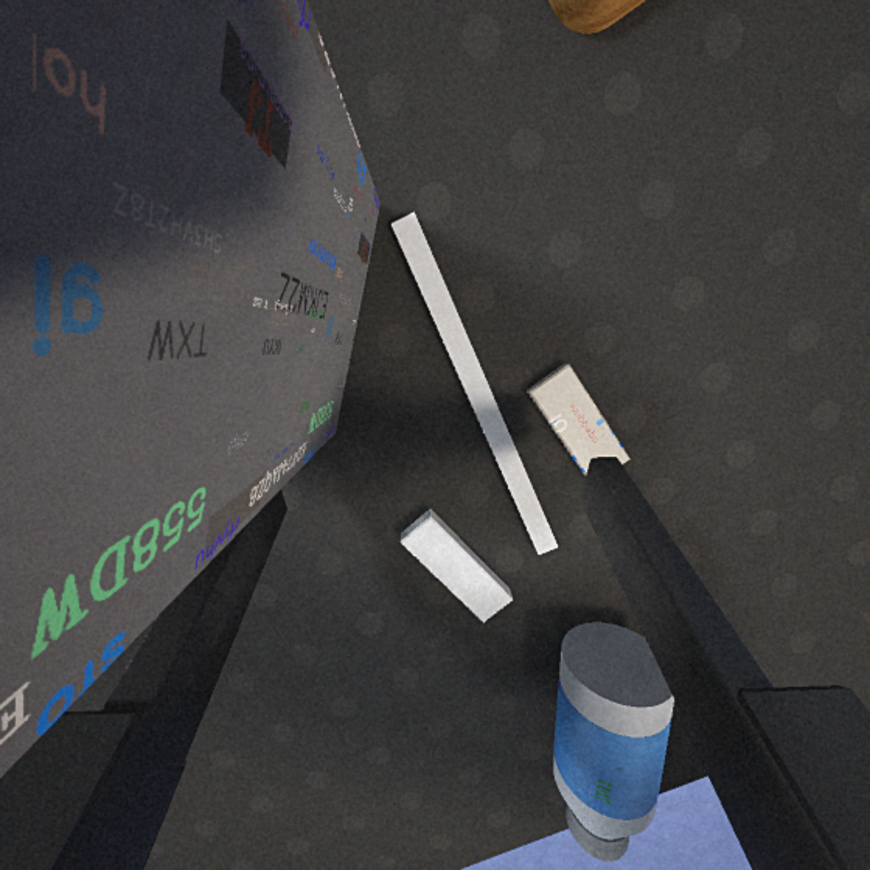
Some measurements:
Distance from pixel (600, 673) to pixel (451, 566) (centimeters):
8
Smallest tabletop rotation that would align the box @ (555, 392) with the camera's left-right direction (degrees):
53
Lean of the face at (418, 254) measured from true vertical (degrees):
90
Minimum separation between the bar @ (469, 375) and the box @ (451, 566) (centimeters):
2
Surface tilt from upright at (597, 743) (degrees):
52
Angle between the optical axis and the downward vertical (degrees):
14
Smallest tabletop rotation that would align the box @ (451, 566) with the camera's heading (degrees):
38
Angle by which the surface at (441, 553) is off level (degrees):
0
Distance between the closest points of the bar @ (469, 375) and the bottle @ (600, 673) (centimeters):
5
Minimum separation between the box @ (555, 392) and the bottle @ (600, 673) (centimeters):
8
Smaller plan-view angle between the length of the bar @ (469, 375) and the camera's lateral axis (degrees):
65
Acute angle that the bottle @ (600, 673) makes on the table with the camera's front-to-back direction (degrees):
3
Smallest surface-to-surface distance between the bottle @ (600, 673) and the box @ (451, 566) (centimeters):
3
